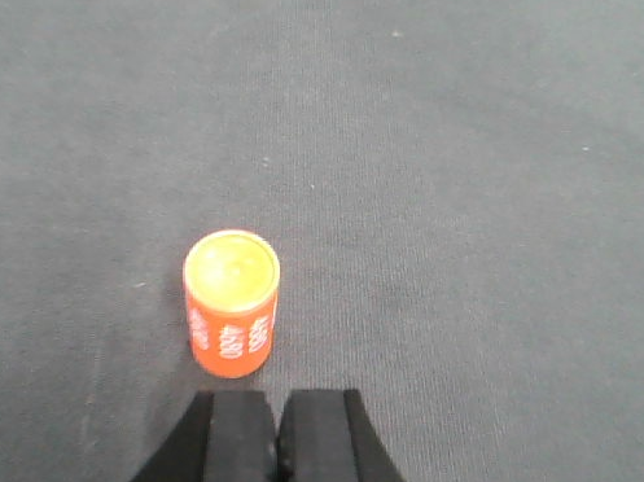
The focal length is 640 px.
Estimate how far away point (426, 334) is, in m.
0.37
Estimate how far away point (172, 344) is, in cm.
36.3
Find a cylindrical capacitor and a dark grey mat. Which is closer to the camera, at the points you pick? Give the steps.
Cylindrical capacitor: pixel (231, 303), depth: about 29.2 cm
Dark grey mat: pixel (489, 162), depth: about 44.6 cm
Depths: 29.2 < 44.6
Closer: cylindrical capacitor
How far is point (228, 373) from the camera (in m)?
0.35
